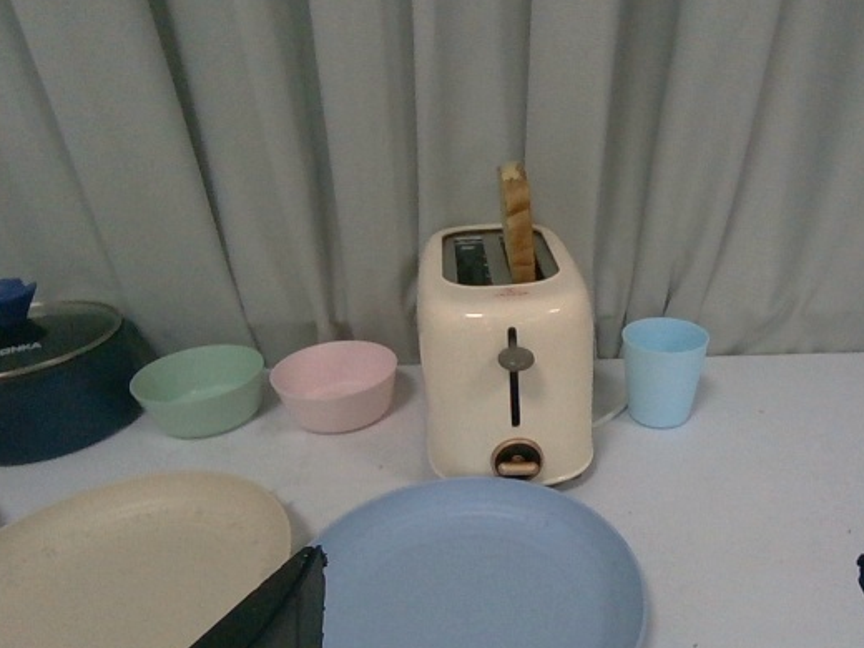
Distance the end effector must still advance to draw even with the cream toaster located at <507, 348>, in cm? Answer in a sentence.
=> Measured along the approach axis, the fingertips are short of the cream toaster located at <507, 348> by 33.6cm.
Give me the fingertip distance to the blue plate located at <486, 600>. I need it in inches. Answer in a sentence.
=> Measured from the fingertips, the blue plate located at <486, 600> is 13.8in away.
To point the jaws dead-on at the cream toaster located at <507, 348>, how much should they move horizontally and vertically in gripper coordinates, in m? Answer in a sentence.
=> The sideways and vertical offset from the gripper's axis to the cream toaster located at <507, 348> is 0.014m to the left and 0.126m down.
